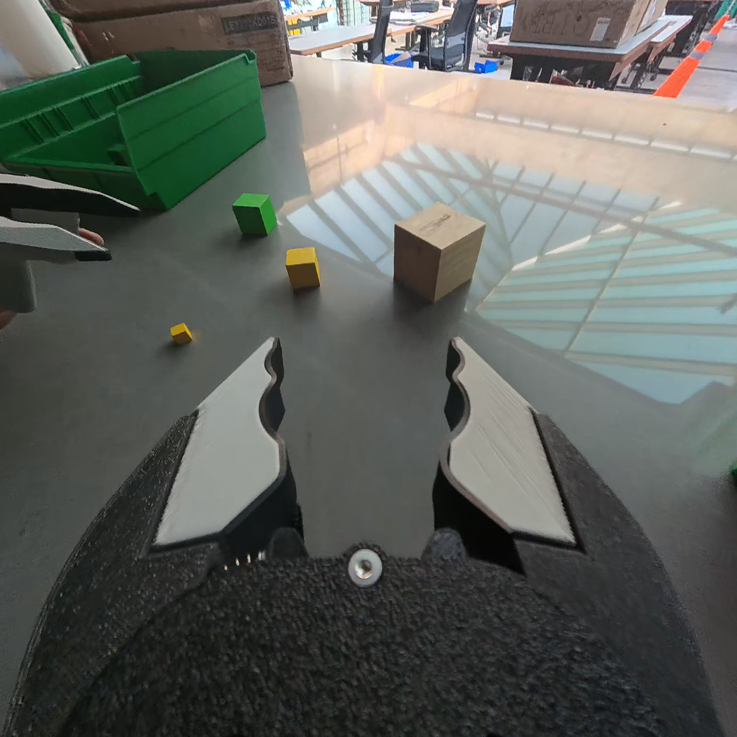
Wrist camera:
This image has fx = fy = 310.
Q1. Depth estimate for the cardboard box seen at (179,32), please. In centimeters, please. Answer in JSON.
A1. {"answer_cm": 59.7}

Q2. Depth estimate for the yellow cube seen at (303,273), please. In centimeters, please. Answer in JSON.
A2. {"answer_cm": 26.9}

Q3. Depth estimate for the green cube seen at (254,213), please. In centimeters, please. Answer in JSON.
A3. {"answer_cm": 32.0}

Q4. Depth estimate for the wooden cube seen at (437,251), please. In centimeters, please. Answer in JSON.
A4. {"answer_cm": 22.4}

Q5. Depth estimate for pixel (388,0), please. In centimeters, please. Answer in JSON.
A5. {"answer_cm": 260.1}

